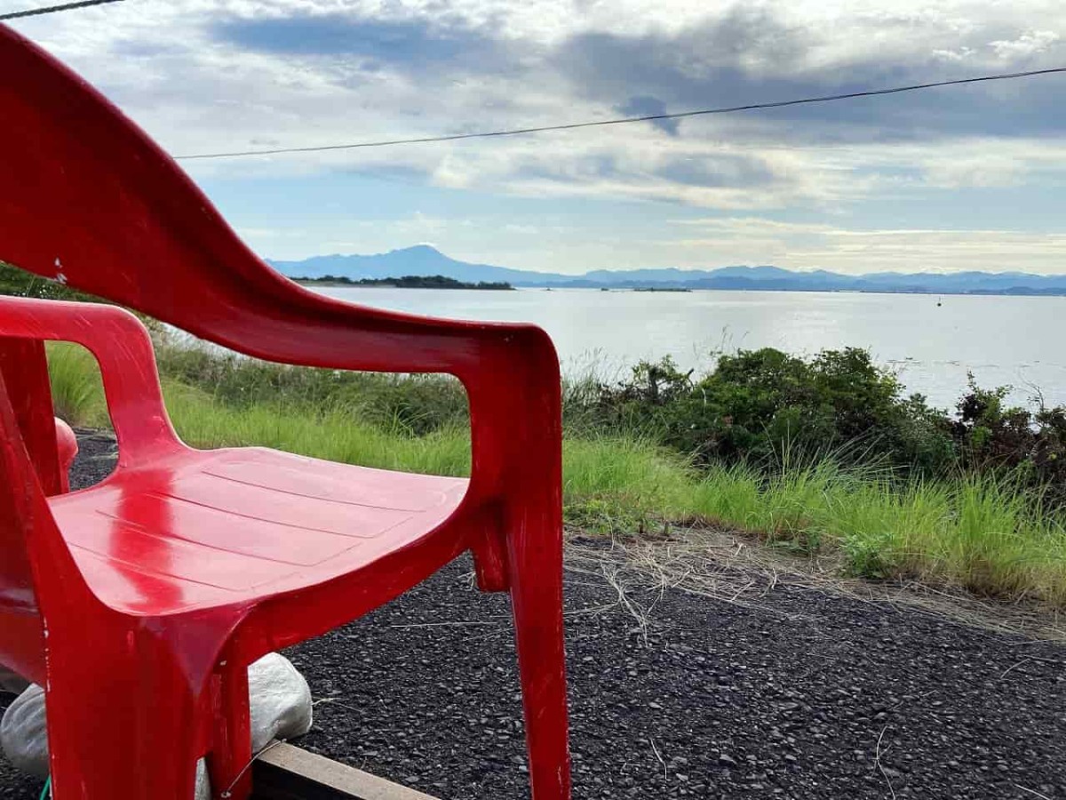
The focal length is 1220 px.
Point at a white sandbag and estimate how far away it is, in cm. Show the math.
Location: (277, 700)
Endpoints: (275, 652), (279, 738)
Size in the image = sqrt((279 - 275)^2 + (738 - 652)^2) = 86 px
Actual size ≈ 11.0 cm
Distance from the camera = focal length * actual size / size in the image = 1220 * 11.0 / 86 = 156.0 cm
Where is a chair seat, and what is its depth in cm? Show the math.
Location: (241, 524)
Endpoints: (68, 544), (458, 502)
Size in the image = sqrt((458 - 68)^2 + (544 - 502)^2) = 392 px
Actual size ≈ 43.4 cm
Distance from the camera = focal length * actual size / size in the image = 1220 * 43.4 / 392 = 135.1 cm
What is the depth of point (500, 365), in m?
1.29
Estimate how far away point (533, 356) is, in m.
1.29
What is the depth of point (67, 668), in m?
1.13
